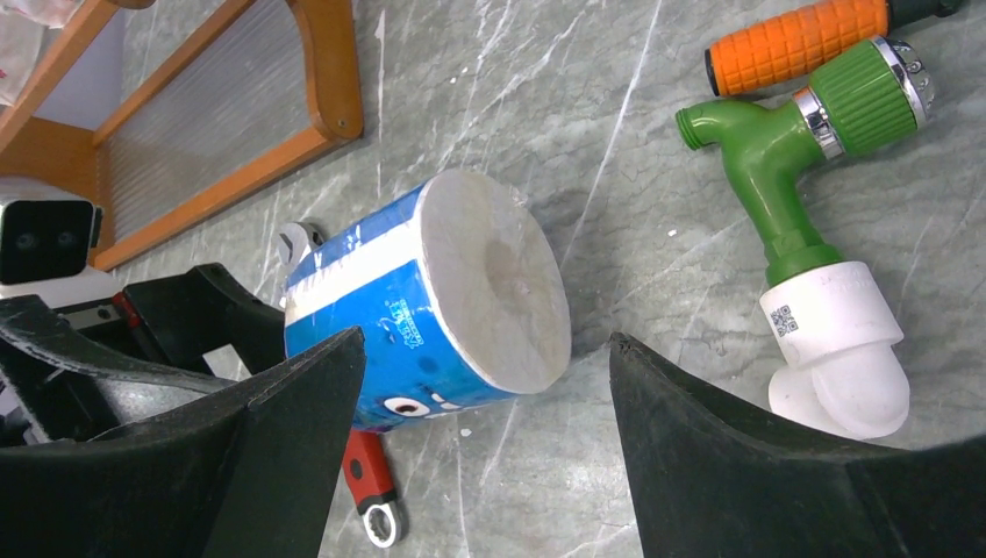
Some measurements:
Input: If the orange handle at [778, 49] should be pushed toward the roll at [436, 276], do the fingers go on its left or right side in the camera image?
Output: right
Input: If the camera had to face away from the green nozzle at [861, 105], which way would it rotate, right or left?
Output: left
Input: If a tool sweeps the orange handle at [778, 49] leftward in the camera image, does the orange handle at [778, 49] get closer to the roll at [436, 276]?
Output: yes
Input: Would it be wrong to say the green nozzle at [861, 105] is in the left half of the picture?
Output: yes
